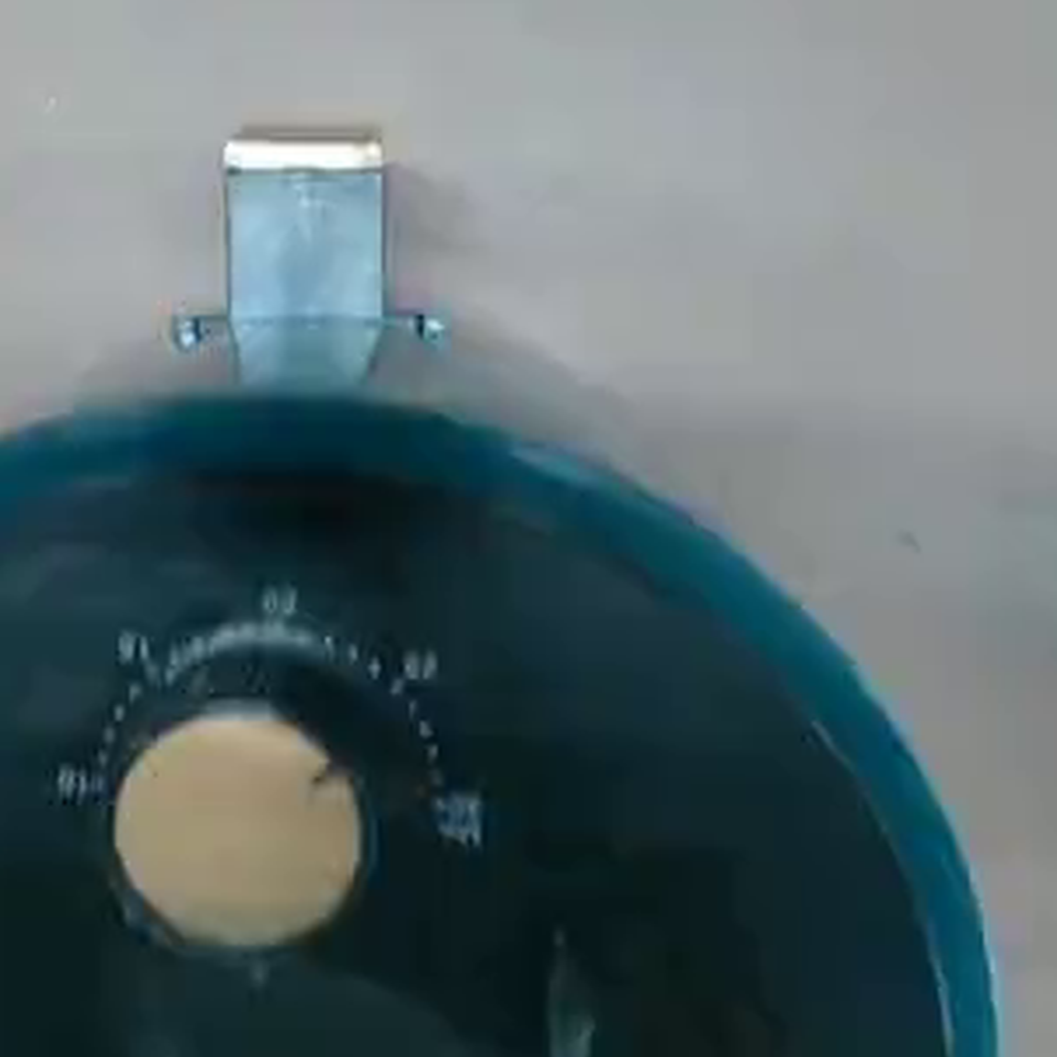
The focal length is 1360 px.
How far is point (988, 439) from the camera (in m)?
0.433
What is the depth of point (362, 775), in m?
0.165
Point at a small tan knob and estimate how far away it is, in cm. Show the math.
Position in the image: (232, 813)
Edges: (152, 743), (327, 919)
Apparent size = √((327 − 152)² + (919 − 743)²) = 248 px
Physical size ≈ 3.0 cm
Depth = focal length × physical size / apparent size = 1360 × 3.0 / 248 = 16.5 cm
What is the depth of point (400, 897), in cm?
18.5
